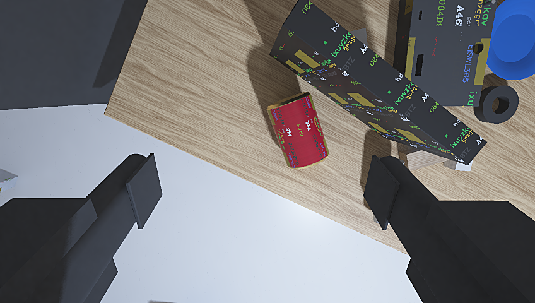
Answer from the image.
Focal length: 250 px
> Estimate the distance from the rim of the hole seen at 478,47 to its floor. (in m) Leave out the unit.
0.010
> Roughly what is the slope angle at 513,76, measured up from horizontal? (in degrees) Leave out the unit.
20
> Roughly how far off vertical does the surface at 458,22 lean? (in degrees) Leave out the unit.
90
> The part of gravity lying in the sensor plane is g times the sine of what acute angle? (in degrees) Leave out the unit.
13
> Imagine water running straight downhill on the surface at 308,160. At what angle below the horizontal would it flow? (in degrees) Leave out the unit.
6
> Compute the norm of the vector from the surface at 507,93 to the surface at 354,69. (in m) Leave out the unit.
0.385
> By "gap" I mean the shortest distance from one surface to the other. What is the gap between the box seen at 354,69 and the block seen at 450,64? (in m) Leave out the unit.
0.018
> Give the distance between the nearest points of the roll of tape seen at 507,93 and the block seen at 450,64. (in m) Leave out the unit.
0.025
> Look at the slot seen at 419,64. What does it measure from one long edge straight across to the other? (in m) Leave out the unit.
0.010
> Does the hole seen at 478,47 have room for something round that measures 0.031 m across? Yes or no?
No.
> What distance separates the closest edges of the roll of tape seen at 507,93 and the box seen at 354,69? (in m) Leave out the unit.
0.149
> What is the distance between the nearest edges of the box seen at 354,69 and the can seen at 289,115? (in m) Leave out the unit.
0.017
